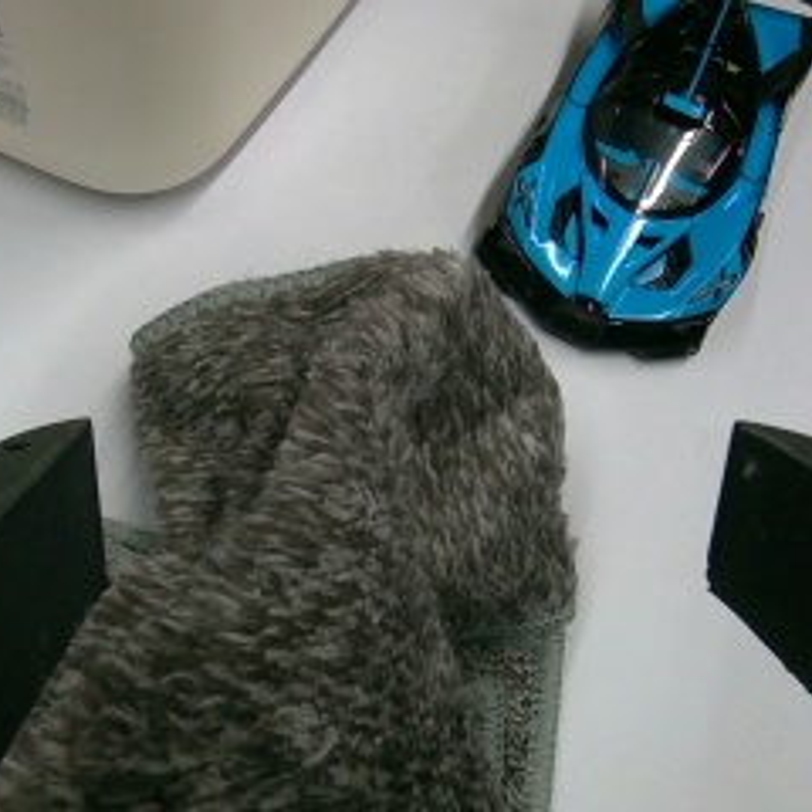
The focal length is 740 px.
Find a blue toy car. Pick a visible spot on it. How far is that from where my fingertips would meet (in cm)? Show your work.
Where the fingertips would meet: at (404, 455), depth ≈ 11.4 cm
Blue toy car: at (617, 245), depth ≈ 19.3 cm
Forward = object depth - fingertip depth = 19.3 - 11.4 = 7.9 cm
Right of the fingertips ≈ 6.3 cm
Down from the fingertips ≈ -5.0 cm
Straight-line distance = sqrt(forward^2 + right^2 + down^2) = sqrt(7.9^2 + 6.3^2 + (-5.0)^2) = 11.3 cm
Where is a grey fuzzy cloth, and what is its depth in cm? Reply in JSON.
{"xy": [309, 668], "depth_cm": 9.1}
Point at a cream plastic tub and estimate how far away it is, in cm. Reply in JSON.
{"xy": [116, 93], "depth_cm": 16.2}
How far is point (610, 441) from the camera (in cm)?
19.0
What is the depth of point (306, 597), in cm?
9.4
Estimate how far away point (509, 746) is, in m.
0.150
